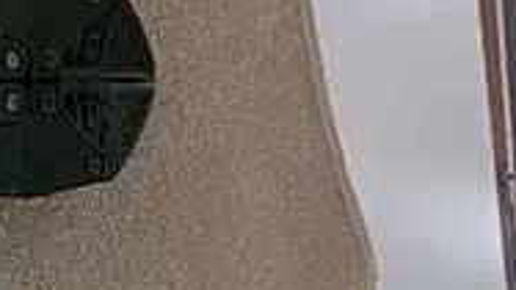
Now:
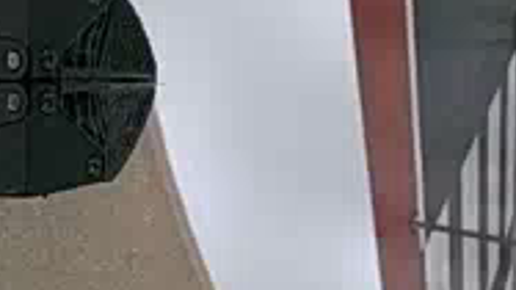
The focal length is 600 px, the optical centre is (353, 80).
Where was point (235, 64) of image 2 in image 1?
out of view
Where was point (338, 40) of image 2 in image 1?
out of view
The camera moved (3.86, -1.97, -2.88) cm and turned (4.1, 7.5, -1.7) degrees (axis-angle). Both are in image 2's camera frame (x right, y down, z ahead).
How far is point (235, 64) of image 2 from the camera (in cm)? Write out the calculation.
Same point in image 1: out of view, so can't triangulate
Depth ≈ 38.2 cm
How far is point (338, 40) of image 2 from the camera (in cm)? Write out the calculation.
Same point in image 1: out of view, so can't triangulate
Depth ≈ 50.7 cm
